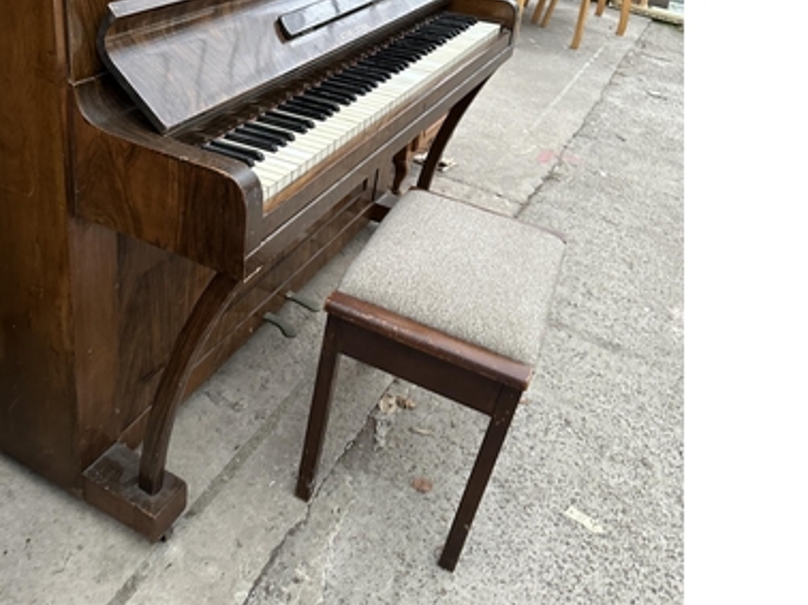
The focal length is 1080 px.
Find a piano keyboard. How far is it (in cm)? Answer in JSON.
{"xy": [349, 101], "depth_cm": 251.1}
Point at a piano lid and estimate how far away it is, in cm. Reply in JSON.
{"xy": [266, 24], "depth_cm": 245.7}
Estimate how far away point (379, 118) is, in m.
2.496
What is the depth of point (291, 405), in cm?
297.0
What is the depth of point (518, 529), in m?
2.663
